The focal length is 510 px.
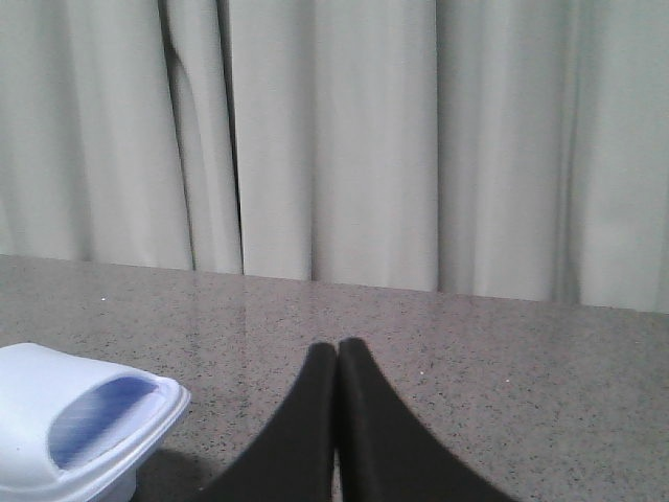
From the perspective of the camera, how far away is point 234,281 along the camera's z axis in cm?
68.0

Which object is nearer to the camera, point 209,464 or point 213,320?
point 209,464

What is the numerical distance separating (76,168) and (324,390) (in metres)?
0.77

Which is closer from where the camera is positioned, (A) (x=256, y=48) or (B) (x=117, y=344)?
(B) (x=117, y=344)

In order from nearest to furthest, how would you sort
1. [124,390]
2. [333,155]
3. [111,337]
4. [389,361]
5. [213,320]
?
[124,390]
[389,361]
[111,337]
[213,320]
[333,155]

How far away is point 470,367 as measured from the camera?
1.535 ft

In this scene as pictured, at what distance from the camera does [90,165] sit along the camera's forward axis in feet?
2.44

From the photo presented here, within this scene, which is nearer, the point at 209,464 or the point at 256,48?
the point at 209,464

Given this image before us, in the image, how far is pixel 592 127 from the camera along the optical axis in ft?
1.91

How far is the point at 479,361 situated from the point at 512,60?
1.079 feet

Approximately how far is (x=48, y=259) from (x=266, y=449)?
2.628ft

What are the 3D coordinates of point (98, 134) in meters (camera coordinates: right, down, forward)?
(-0.335, -0.148, 0.720)

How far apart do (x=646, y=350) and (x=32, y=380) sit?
0.52 meters

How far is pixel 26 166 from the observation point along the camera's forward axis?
2.403ft

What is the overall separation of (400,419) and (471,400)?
367 mm

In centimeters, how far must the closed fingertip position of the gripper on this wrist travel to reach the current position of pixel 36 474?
17.9

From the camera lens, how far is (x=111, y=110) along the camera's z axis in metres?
0.69

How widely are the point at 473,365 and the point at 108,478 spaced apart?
334mm

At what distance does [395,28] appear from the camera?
1.914ft

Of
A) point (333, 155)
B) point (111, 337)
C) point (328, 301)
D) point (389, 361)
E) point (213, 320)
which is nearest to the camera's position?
point (389, 361)

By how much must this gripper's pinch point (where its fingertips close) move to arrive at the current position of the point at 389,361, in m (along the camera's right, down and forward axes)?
(0.047, 0.081, 0.360)

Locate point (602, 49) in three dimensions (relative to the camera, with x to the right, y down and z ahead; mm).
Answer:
(285, -205, 557)

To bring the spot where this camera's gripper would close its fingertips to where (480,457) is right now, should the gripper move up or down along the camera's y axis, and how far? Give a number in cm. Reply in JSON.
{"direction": "down", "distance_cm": 11.6}

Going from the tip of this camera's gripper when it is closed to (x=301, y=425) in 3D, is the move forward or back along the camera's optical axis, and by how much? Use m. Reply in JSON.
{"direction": "back", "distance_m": 0.038}

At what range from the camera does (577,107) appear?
58.7cm

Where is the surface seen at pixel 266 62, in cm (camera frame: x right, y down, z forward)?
(-8.8, -21.6, 62.4)

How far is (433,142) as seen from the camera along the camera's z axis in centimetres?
61.6
